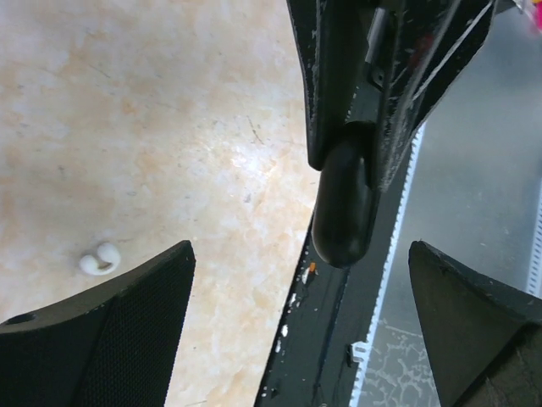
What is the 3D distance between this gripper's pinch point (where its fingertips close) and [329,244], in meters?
0.013

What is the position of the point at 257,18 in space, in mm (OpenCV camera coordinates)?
(-13, -193, 383)

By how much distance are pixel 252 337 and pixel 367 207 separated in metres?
0.258

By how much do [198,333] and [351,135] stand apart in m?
0.257

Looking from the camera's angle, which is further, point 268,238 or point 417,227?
point 417,227

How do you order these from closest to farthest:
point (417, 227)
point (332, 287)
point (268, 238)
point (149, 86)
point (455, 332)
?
1. point (455, 332)
2. point (149, 86)
3. point (268, 238)
4. point (332, 287)
5. point (417, 227)

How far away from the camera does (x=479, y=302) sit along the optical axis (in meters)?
0.086

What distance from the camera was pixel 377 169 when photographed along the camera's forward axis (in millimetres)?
139

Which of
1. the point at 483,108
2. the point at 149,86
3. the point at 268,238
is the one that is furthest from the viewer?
the point at 483,108

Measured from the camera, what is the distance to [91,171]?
303 mm

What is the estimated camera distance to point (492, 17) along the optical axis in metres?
0.130

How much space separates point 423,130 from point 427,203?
0.102m

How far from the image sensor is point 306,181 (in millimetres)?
402

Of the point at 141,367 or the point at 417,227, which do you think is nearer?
the point at 141,367

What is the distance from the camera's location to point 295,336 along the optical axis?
1.261 ft

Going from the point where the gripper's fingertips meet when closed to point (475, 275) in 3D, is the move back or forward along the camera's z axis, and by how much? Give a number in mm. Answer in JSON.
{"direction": "back", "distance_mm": 47}

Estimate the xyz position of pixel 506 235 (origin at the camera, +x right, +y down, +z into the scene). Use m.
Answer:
(0.401, 0.054, 0.586)

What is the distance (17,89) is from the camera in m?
0.282

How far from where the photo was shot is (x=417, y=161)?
0.487 meters

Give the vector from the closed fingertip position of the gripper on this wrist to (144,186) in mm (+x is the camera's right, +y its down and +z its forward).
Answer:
(-120, -33, 173)

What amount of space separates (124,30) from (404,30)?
285 mm

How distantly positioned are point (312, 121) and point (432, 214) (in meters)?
0.411

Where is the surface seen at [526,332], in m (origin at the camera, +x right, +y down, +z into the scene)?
(0.051, 0.026, 0.068)

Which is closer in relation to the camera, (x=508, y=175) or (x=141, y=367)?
(x=141, y=367)

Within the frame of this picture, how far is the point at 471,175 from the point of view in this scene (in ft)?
1.788

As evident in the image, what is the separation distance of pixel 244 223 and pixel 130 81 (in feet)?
0.525

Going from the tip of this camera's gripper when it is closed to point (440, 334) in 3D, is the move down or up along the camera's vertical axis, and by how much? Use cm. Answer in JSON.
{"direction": "down", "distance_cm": 2.2}
